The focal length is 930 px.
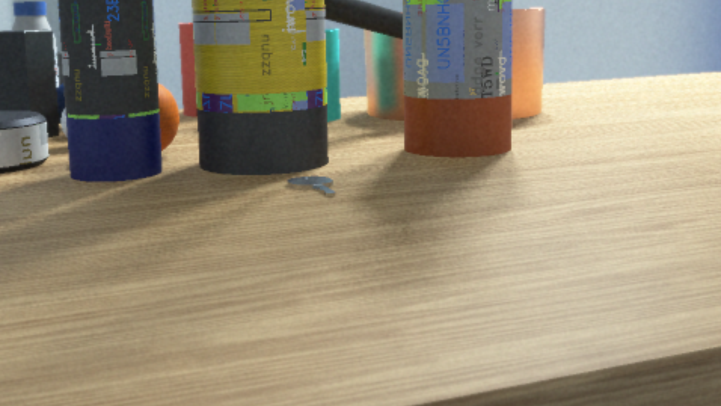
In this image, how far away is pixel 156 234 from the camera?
0.440m

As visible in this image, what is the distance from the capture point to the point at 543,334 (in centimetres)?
30.6

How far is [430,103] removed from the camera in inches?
25.10

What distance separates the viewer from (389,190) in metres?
0.532

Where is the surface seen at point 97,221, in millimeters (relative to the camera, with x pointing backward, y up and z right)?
(-470, -9, -135)

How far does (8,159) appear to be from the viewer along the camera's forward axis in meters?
0.607

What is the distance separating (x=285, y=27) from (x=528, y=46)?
1.059 ft

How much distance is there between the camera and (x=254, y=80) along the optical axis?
57.5 centimetres

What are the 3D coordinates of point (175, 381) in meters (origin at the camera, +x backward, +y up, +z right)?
(-0.270, -0.051, -0.054)

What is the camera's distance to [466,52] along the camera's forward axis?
0.624 meters

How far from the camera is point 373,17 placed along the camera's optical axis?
29.67 inches

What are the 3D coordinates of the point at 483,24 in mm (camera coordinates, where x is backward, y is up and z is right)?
(-622, 119, 82)

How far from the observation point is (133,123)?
0.573 meters

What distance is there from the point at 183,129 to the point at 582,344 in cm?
57.6

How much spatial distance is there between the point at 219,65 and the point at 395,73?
0.280 m

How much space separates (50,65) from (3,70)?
0.038m
